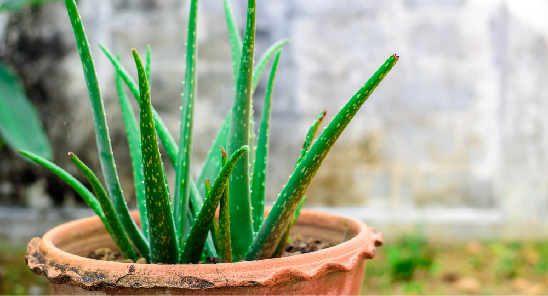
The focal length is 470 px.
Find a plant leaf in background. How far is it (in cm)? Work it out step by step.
Location: (70, 183)
Endpoints: (19, 150), (109, 228)
Size in pixels = √((109 − 19)² + (228 − 150)²) = 119 px
Real size ≈ 10.9 cm
Distance from the camera = focal length × real size ÷ size in pixels = 470 × 10.9 ÷ 119 = 43.1 cm
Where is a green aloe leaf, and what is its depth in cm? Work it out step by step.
Location: (155, 181)
Endpoints: (134, 49), (165, 261)
Size in pixels = √((165 − 134)² + (261 − 49)²) = 214 px
Real size ≈ 18.0 cm
Distance from the camera = focal length × real size ÷ size in pixels = 470 × 18.0 ÷ 214 = 39.5 cm
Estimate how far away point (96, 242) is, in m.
0.54
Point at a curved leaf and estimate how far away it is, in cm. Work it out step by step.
Location: (309, 170)
Endpoints: (249, 260), (395, 55)
Size in pixels = √((395 − 249)² + (260 − 55)²) = 252 px
Real size ≈ 20.9 cm
Distance from the camera = focal length × real size ÷ size in pixels = 470 × 20.9 ÷ 252 = 39.0 cm
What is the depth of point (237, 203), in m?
0.43
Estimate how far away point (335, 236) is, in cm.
55.0
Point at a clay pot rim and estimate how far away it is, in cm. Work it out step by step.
Location: (198, 274)
Endpoints: (30, 269), (373, 255)
Size in pixels = √((373 − 30)² + (269 − 255)²) = 343 px
Real size ≈ 26.7 cm
Distance from the camera = focal length × real size ÷ size in pixels = 470 × 26.7 ÷ 343 = 36.6 cm
